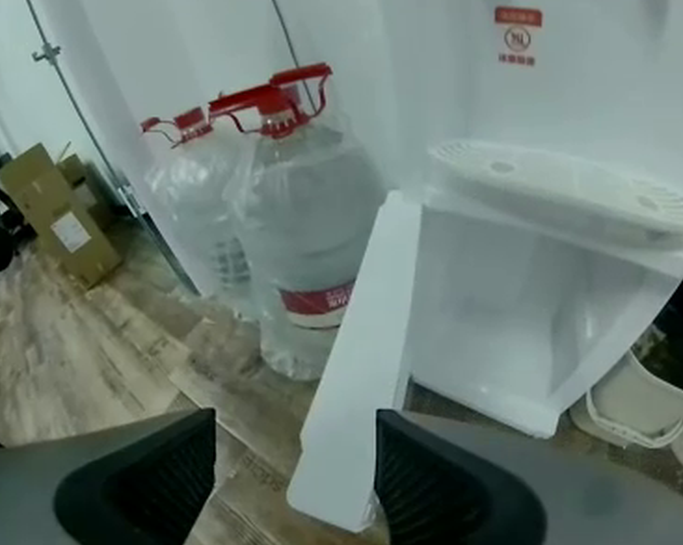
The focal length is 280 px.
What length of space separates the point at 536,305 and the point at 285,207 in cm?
41.9

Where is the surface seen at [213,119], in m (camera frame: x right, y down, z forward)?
(-0.255, -0.318, 0.499)

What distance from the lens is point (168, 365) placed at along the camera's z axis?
655 mm

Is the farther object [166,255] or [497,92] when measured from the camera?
[166,255]

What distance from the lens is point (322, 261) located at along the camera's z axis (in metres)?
0.393

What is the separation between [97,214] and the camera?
145.6 cm

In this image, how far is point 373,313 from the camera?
7.88 inches

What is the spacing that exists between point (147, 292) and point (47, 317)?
674 mm

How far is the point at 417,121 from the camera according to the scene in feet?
0.747

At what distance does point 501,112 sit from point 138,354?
0.962 meters

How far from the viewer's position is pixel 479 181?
0.708ft

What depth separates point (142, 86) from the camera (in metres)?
0.475

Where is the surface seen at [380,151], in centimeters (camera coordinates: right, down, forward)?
(8.1, -23.8, 53.8)

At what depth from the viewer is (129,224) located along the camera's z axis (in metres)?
1.466

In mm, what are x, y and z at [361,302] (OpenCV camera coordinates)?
(15, 22, 209)

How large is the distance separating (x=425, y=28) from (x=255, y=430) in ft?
2.142

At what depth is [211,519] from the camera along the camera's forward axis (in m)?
0.379

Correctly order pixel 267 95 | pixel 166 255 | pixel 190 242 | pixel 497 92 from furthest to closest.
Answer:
pixel 166 255 → pixel 190 242 → pixel 267 95 → pixel 497 92

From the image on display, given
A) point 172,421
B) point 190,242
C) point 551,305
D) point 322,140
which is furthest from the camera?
point 190,242

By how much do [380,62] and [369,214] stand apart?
0.914 ft

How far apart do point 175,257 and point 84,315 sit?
640 mm

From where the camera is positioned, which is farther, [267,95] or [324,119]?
[324,119]

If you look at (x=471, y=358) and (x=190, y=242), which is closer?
(x=471, y=358)
